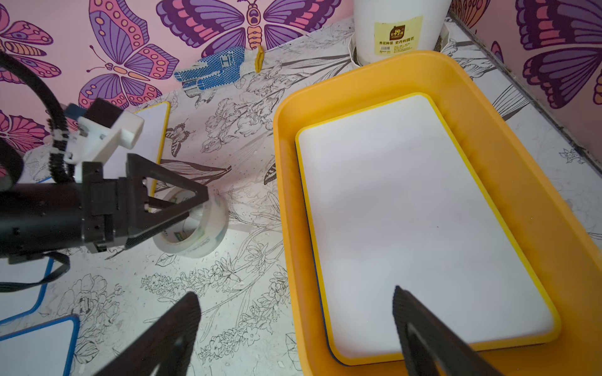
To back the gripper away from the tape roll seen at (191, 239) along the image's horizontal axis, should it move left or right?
right

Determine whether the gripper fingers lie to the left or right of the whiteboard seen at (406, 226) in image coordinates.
left

